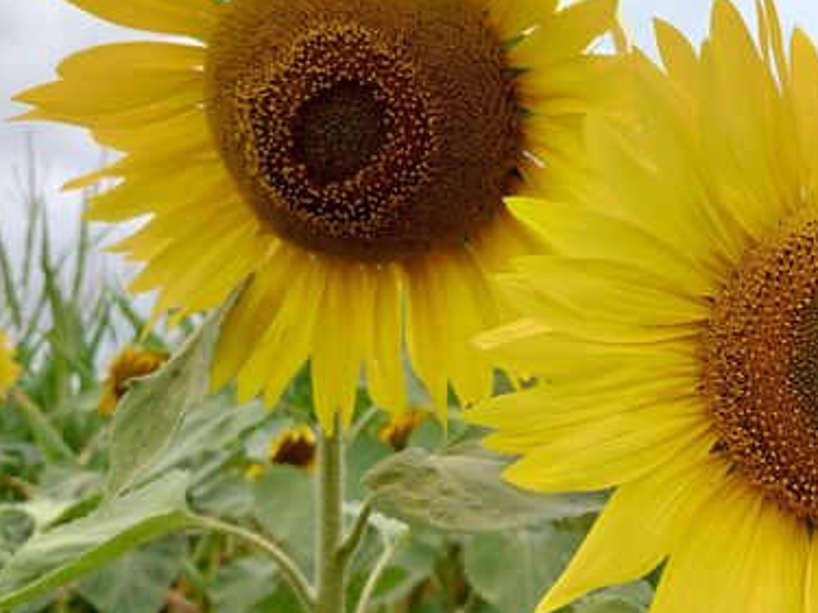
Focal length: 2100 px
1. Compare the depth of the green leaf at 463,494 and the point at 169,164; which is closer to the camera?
The green leaf at 463,494
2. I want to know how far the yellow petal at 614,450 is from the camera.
0.680 m
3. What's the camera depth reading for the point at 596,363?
0.686 m
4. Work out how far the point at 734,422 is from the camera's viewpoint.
0.701 m
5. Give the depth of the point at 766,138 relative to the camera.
0.700 m
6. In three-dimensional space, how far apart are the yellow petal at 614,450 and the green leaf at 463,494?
0.079 m
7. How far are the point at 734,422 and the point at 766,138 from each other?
0.095 m
